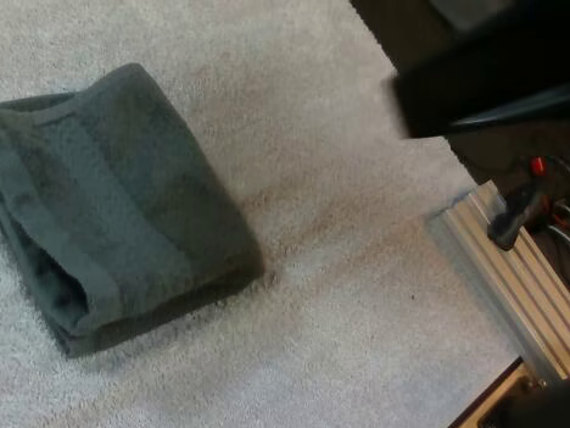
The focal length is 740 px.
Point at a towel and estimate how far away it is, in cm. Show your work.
Location: (127, 234)
Endpoints: (47, 95), (172, 319)
Span in pixels = √((172 - 47)² + (319 - 95)²) = 257 px
Physical span ≈ 14.6 cm
Distance from the camera = focal length × physical span / span in pixels = 740 × 14.6 / 257 = 42.0 cm
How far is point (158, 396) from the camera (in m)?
0.391
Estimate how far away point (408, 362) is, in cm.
50.4
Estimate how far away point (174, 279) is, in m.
0.415
